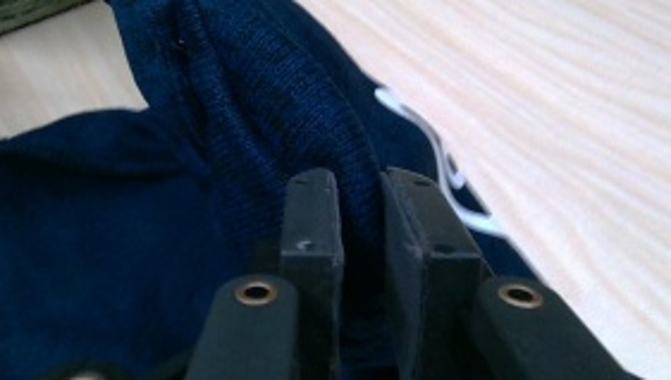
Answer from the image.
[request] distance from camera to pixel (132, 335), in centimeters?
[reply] Pixel (132, 335) sits about 19.2 cm away.
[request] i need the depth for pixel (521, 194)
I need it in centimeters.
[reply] The camera is 23.8 cm from pixel (521, 194).
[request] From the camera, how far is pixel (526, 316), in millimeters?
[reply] 65 mm.
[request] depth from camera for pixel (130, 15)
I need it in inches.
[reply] Pixel (130, 15) sits about 4.7 in away.
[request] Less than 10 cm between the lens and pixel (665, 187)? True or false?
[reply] false
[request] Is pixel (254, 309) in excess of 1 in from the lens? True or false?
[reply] true
